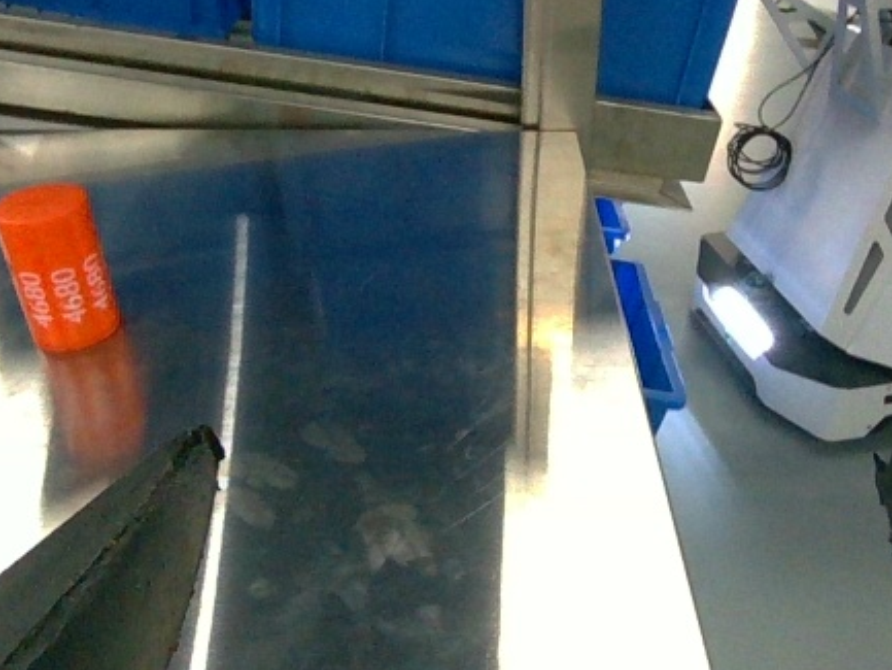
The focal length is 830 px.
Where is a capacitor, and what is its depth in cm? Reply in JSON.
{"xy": [56, 264], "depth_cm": 43.3}
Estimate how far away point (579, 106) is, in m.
0.739
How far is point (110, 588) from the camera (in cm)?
8.0
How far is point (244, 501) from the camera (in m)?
0.366
